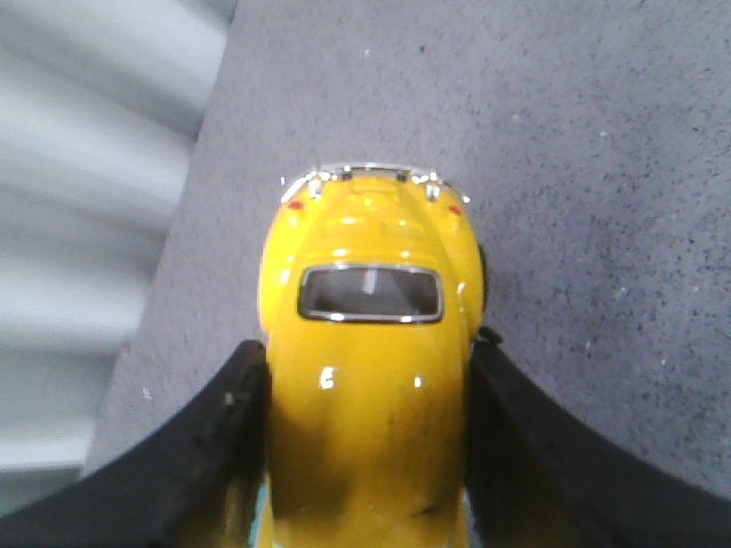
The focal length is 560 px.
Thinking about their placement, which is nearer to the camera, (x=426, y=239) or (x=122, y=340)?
(x=426, y=239)

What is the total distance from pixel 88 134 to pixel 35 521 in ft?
1.378

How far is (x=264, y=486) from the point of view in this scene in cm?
6.1

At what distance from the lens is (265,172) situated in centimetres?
41.9

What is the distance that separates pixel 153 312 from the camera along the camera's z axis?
44.0 centimetres

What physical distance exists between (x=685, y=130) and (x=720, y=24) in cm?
5.8

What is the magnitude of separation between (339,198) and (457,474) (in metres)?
0.061

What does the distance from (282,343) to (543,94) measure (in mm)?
274

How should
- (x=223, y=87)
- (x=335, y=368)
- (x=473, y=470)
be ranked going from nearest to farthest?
(x=473, y=470)
(x=335, y=368)
(x=223, y=87)

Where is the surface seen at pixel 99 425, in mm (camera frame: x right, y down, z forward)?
(-204, 133, 435)

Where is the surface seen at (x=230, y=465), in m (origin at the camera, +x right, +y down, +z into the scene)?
(-0.019, 0.030, 0.078)

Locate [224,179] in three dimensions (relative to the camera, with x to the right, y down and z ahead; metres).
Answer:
(-0.111, -0.056, 0.440)

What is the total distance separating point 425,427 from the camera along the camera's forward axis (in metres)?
0.080

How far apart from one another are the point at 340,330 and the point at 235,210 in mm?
344

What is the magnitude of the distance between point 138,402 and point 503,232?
0.294 meters

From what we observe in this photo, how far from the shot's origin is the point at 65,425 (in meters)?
0.456

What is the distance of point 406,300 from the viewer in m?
0.099

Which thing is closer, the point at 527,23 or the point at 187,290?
the point at 527,23

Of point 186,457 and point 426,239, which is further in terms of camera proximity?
point 426,239

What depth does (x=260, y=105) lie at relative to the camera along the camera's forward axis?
442mm

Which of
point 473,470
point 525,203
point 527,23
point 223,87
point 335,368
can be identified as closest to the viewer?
point 473,470

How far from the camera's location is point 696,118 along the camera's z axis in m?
0.280

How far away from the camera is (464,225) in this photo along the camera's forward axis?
0.117 meters
